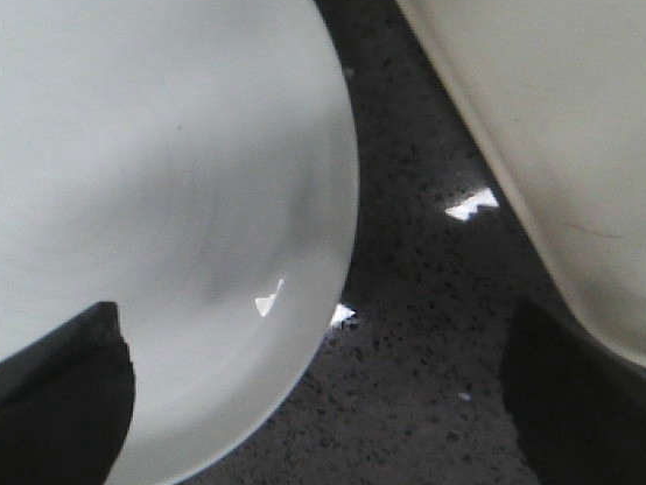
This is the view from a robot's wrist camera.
Find the distance between the spot at pixel (258,92) and the camera.
6.2 in.
Can you tell how far the spot at pixel (7,320) is from the camera?
7.0 in.
Would you say the spot at pixel (39,465) or the spot at pixel (158,30) is farther from the camera?
The spot at pixel (158,30).
Compute the depth of the spot at pixel (436,131) in camera coordinates.
6.1 in.
